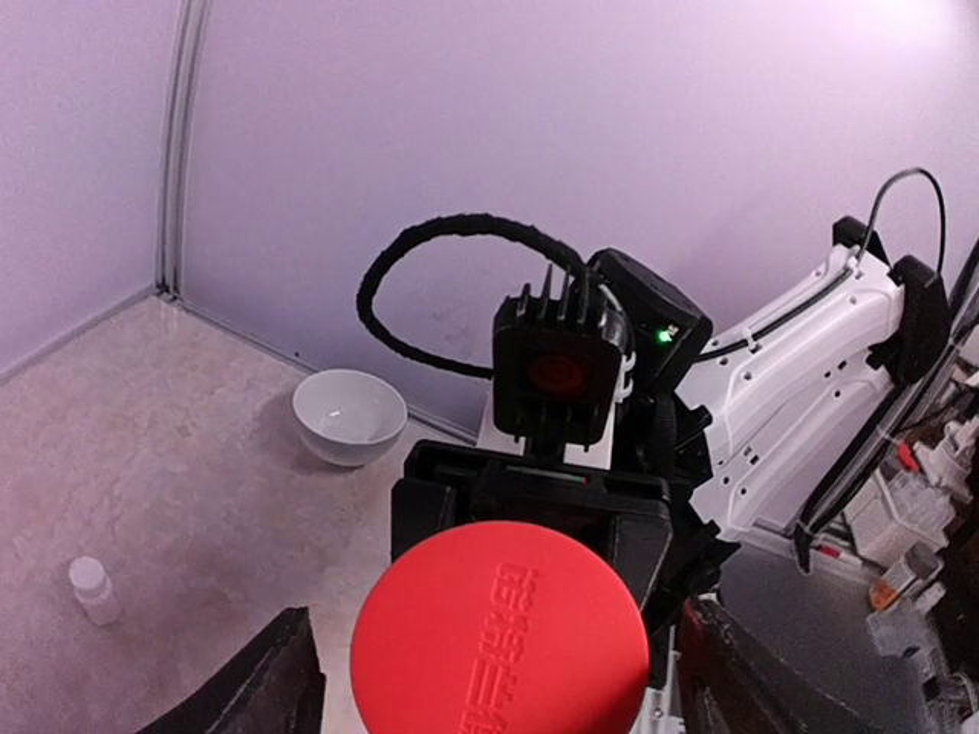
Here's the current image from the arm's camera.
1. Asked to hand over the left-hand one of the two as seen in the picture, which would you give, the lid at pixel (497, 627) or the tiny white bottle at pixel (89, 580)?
the tiny white bottle
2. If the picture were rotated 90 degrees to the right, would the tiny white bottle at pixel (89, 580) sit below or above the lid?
above
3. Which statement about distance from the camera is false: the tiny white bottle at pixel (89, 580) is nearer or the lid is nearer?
the tiny white bottle is nearer
